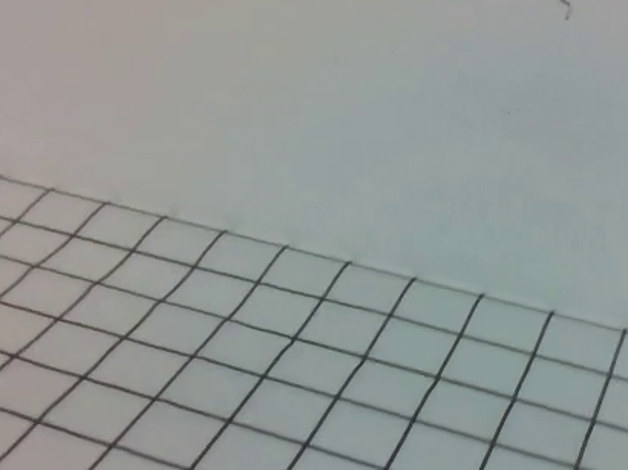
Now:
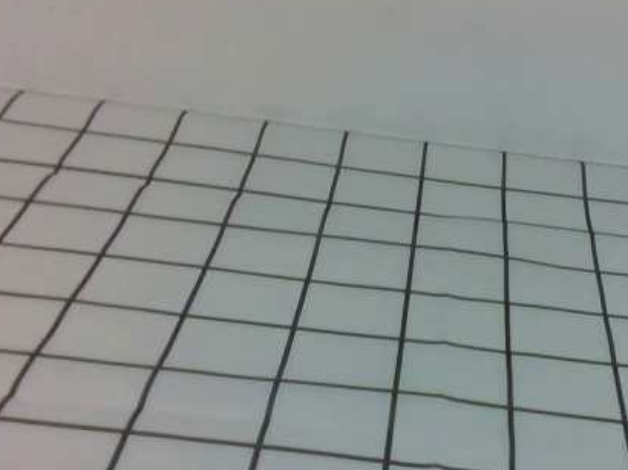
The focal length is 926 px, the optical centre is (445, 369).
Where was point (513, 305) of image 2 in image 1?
out of view
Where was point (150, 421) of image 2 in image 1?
out of view
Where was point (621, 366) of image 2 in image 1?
out of view
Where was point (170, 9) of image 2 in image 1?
[560, 263]
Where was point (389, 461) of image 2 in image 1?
out of view
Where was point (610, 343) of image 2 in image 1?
out of view
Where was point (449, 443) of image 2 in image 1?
out of view
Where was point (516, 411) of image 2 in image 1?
out of view
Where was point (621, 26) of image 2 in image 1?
out of view
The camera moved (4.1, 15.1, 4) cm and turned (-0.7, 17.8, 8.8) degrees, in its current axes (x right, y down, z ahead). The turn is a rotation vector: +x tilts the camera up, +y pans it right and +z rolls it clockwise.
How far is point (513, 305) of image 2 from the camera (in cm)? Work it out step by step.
In image 1: out of view, so can't triangulate
Estimated depth ≈ 51.9 cm
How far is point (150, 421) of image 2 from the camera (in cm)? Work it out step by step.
In image 1: out of view, so can't triangulate
Estimated depth ≈ 40.5 cm
